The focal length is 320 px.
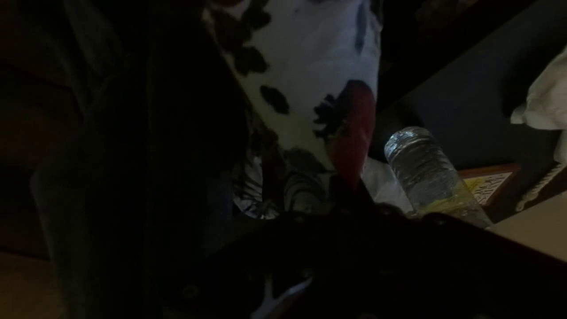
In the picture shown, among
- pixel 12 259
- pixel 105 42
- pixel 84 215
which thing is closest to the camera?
pixel 84 215

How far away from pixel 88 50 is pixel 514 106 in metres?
0.510

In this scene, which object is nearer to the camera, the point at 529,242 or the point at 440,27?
the point at 440,27

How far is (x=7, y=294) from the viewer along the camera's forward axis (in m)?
0.496

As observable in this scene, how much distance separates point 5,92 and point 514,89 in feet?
2.887

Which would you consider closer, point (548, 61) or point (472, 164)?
point (548, 61)

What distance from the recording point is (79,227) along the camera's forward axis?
0.194m

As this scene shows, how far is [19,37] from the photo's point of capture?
643mm

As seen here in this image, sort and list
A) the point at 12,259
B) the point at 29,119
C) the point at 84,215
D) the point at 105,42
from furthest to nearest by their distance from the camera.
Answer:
the point at 29,119 → the point at 12,259 → the point at 105,42 → the point at 84,215

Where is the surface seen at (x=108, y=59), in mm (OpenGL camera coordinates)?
(-164, 93, -299)

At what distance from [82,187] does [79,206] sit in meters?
0.013

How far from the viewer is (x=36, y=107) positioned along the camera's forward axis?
2.238 ft

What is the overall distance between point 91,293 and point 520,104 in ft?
1.661

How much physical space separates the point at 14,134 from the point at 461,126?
0.761 meters

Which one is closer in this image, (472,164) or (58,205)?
(58,205)

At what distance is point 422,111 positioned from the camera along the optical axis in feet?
1.302

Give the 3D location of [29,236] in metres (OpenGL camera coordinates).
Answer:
(-0.402, -0.119, -0.509)

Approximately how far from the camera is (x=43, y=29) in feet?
1.213

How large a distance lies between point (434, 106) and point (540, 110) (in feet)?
0.367

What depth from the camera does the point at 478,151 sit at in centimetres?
50.9

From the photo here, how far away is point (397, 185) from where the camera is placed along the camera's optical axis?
0.453 metres

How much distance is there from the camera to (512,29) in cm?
32.9

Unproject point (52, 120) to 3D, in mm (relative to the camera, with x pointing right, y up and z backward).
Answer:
(-497, 86, -691)
